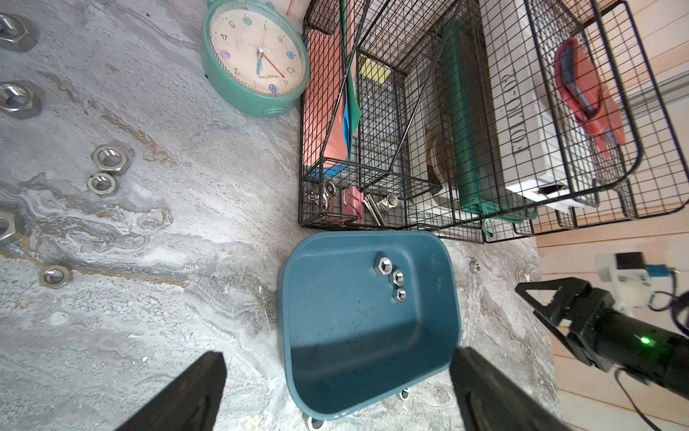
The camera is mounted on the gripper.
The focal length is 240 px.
Query: If the image were mistakenly rotated a full 360 degrees, which side of centre would the small silver nut seen at (101,183) land on, left or right?
Result: left
Query: Scrolling through this picture from its lower end, which of the small silver nut seen at (101,183) or the shiny nut seen at (54,277) do you come across first?
Result: the shiny nut
Query: If the wrist turned the camera toward the shiny nut seen at (54,277), would it be turning right or left?
Result: left
